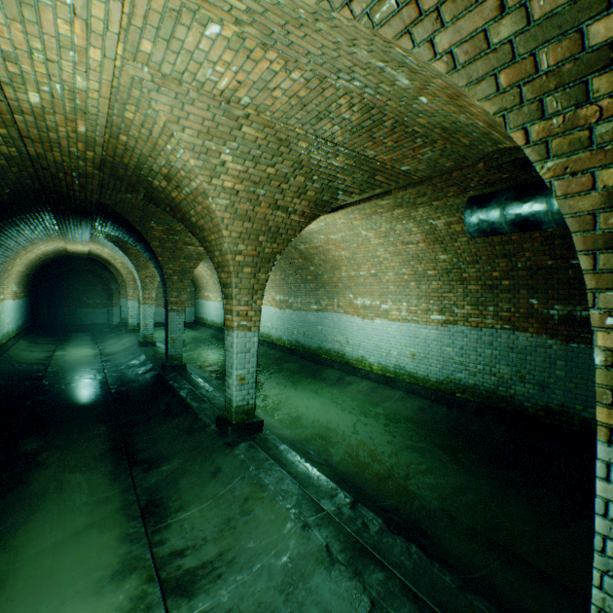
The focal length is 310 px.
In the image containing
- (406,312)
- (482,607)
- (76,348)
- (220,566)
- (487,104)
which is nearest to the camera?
(487,104)

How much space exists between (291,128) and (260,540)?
4.57 metres

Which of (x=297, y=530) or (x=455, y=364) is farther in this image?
(x=455, y=364)

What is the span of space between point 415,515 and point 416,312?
502 cm

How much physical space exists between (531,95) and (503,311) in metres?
5.94

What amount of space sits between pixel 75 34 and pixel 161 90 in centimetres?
76

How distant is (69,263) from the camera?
64.1 ft

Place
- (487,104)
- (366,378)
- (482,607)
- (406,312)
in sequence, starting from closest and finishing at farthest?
(487,104)
(482,607)
(406,312)
(366,378)

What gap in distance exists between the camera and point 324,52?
2329mm

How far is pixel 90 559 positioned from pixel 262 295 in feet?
12.9

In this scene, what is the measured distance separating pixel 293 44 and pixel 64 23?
1.56 m

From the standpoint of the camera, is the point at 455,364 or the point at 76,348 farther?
the point at 76,348

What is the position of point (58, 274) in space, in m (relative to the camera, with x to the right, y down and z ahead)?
(-15.62, -2.00, 19.62)

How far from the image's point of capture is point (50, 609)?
2.83m

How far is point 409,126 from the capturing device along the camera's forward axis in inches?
136

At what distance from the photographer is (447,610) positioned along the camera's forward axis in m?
2.47

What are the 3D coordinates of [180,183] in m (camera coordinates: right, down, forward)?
(-1.78, -1.74, 4.41)

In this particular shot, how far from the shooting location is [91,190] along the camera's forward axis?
18.7ft

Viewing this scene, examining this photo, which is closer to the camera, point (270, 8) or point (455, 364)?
point (270, 8)

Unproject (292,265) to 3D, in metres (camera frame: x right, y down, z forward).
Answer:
(-0.54, -1.59, 11.97)

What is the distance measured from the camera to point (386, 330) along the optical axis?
351 inches

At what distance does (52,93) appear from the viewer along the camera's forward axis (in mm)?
2893

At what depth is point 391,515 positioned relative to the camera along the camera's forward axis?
3848 millimetres
